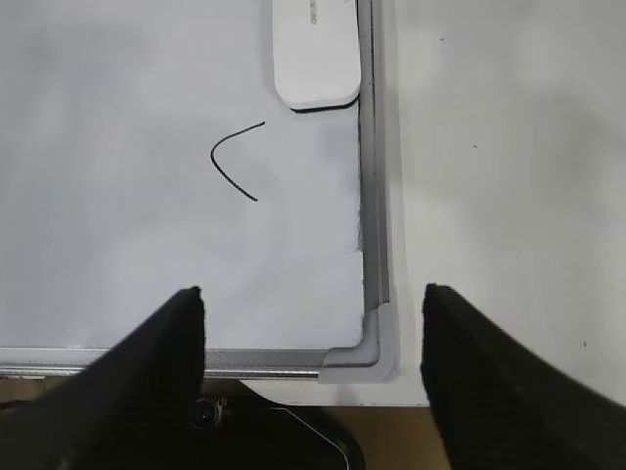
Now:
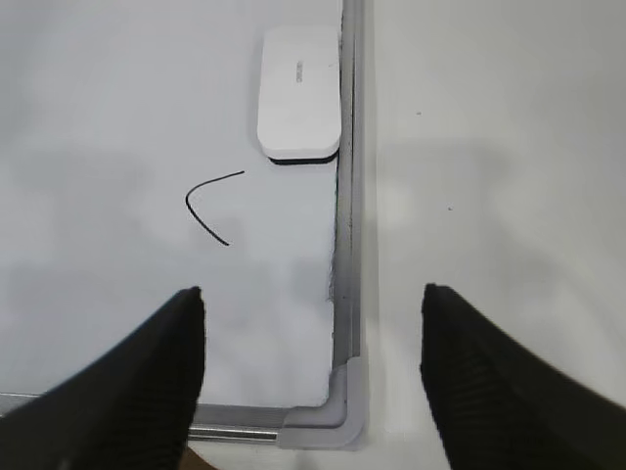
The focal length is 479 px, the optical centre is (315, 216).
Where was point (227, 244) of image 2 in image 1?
[255, 199]
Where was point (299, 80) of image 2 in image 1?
[314, 22]
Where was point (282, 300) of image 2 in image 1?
[313, 251]
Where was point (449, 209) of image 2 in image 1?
[473, 147]
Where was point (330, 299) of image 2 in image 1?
[358, 249]
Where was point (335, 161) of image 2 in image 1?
[356, 104]
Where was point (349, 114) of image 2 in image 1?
[368, 49]
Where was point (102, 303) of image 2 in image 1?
[149, 262]
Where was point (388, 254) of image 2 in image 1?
[413, 198]
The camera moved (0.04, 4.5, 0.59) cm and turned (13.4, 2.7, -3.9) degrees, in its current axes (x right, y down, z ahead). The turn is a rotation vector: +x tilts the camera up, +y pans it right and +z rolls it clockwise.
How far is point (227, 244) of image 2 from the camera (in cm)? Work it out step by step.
Same point in image 1: (255, 199)
Lens distortion: small
With the camera's turn undone = (255, 199) rotated by (-13.4, -2.7, 3.9) degrees = (228, 308)
Parallax in y = 308 − 244 = 64 px
Pixels from centre = 308 − 216 = 92 px
Depth = (focal length × move down − pixels from centre × move ahead) / parallax = (479 × 4.5 − 92 × 0.59) / 64 = (2155.5 − 54.28) / 64 = 2101.22 / 64 = 32.8 cm
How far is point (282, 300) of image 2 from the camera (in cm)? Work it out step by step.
Same point in image 1: (313, 251)
Lens distortion: small
With the camera's turn undone = (313, 251) rotated by (-13.4, -2.7, 3.9) degrees = (283, 367)
Parallax in y = 367 − 300 = 67 px
Pixels from centre = 367 − 216 = 151 px
Depth = (focal length × move down − pixels from centre × move ahead) / parallax = (479 × 4.5 − 151 × 0.59) / 67 = (2155.5 − 89.09) / 67 = 2066.41 / 67 = 30.8 cm
